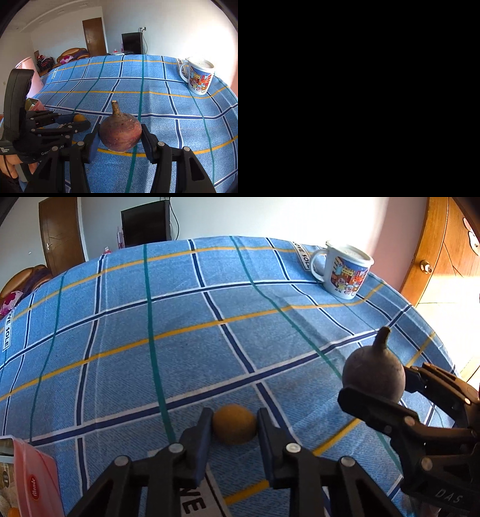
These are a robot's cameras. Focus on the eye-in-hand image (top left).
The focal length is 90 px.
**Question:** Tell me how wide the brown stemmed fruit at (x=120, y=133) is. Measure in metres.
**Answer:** 0.045 m.

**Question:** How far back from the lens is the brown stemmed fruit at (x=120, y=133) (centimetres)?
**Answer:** 8.4 cm.

